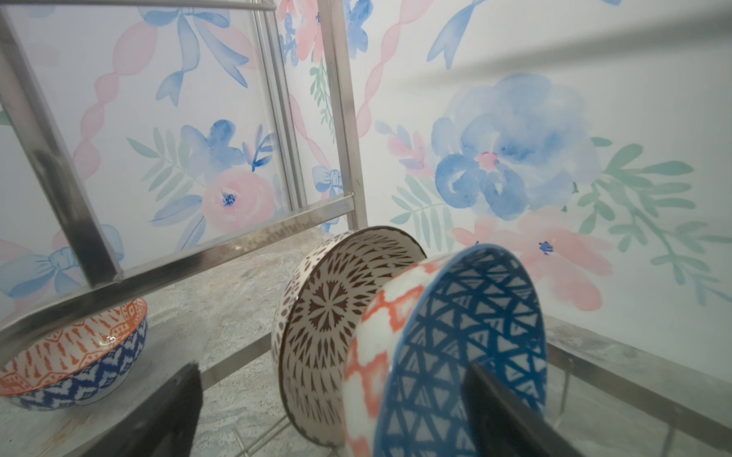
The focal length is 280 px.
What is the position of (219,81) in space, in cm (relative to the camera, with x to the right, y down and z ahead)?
(-26.2, -24.5, 46.3)

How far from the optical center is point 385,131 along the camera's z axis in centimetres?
40.3

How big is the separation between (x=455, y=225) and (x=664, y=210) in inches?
6.75

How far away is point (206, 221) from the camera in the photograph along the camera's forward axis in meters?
0.50

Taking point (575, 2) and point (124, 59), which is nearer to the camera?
point (575, 2)

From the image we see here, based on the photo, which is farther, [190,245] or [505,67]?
[190,245]

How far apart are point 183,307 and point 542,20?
1.612 ft

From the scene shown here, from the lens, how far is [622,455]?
196mm

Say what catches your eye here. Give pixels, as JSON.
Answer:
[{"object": "brown-lattice bowl", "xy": [325, 316]}, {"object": "orange-and-blue patterned bowl", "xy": [70, 369]}]

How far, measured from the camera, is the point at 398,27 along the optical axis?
34.3cm

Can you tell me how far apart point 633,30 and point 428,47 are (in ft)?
0.55

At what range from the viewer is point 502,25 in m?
0.27

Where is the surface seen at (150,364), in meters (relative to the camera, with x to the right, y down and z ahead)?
(-0.228, 0.135, 0.274)

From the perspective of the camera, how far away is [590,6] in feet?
0.77

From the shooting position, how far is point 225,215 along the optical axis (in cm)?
52.0

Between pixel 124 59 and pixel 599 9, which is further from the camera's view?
pixel 124 59

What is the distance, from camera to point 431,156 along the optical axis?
365 millimetres

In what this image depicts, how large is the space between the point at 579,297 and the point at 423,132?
230 mm
